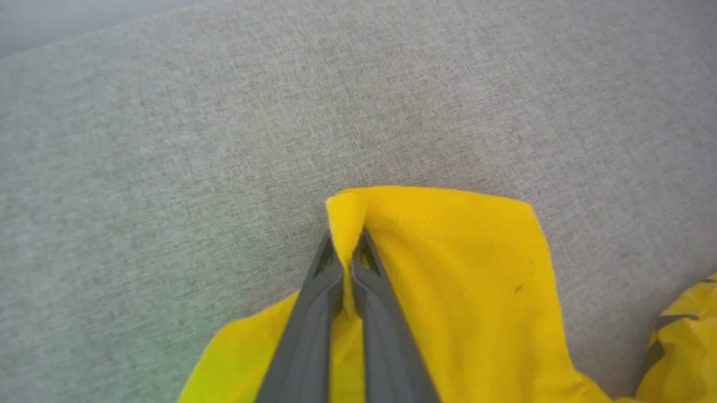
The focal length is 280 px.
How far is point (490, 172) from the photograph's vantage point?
0.120m

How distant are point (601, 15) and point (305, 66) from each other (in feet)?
0.609

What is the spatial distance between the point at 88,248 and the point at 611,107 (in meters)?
0.241

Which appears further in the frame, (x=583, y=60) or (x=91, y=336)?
(x=583, y=60)

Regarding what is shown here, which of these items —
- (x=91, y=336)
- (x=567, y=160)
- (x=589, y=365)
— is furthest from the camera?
(x=567, y=160)

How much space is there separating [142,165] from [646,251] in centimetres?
21.9

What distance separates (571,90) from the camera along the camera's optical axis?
139 millimetres

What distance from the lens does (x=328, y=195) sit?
0.107m

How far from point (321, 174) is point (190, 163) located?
49mm

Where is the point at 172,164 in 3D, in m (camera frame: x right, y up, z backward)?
(-0.070, 0.011, -0.104)

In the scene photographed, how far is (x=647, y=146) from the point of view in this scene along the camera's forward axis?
0.451 ft

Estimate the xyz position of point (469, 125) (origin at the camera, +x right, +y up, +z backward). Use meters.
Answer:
(0.050, 0.031, -0.124)

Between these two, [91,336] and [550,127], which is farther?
[550,127]

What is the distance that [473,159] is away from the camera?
0.120m

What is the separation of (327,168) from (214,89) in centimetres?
5.9

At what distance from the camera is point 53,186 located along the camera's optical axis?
97 mm

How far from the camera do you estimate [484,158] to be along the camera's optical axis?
121 mm

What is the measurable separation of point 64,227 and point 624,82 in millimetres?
268

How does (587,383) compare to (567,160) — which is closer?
(587,383)

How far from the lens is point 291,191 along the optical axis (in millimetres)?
106

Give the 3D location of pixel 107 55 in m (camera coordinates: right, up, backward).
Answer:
(-0.108, 0.060, -0.115)

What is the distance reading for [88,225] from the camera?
9.5 centimetres

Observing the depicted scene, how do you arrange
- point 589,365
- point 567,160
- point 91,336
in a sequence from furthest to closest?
1. point 567,160
2. point 589,365
3. point 91,336
